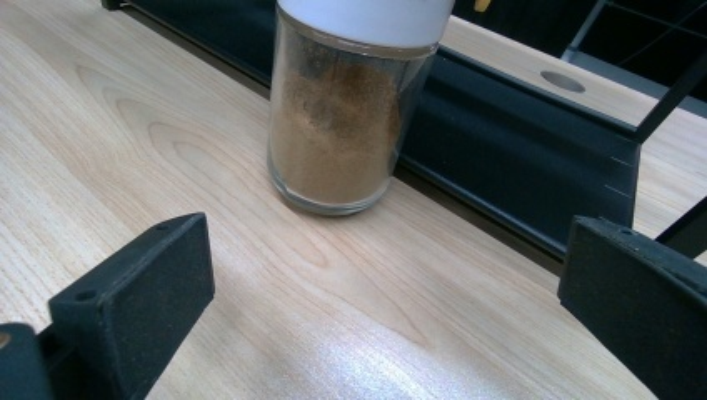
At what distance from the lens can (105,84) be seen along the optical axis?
0.157 m

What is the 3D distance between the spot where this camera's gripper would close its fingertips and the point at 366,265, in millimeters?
13

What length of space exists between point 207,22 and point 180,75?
0.053 meters

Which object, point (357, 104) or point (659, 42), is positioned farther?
point (659, 42)

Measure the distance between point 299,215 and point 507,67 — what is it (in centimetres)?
25.8

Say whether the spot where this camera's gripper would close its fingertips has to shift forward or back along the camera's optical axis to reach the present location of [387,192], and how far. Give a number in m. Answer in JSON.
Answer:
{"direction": "forward", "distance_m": 0.030}

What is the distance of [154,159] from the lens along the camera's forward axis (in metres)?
0.129

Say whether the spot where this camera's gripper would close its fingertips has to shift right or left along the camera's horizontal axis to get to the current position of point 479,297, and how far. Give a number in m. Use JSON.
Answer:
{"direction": "right", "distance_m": 0.031}

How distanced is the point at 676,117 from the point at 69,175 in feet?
1.347

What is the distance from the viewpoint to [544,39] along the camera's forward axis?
1559 millimetres

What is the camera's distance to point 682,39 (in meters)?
1.184

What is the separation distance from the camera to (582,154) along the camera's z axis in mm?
183

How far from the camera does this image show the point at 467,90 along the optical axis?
0.704 feet

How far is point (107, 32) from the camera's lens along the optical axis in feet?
0.637

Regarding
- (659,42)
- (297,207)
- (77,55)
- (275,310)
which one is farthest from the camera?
(659,42)

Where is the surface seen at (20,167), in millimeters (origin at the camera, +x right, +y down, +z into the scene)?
(-105, -11, 113)

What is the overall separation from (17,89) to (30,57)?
0.029 meters

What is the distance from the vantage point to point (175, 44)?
0.200m

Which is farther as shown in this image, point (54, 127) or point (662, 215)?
point (662, 215)

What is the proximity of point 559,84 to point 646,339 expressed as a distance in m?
0.300

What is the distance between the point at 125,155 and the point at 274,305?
0.263 ft

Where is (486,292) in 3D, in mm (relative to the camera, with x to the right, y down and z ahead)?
(43, 29, 116)

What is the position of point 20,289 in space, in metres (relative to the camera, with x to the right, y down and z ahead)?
(-0.080, 0.021, 0.086)

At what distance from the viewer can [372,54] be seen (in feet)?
0.282

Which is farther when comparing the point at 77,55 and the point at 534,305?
the point at 77,55

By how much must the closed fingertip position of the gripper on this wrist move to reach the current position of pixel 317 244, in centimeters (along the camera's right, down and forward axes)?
(-2.0, 0.6, 0.4)

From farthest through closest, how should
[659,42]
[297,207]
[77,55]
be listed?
1. [659,42]
2. [77,55]
3. [297,207]
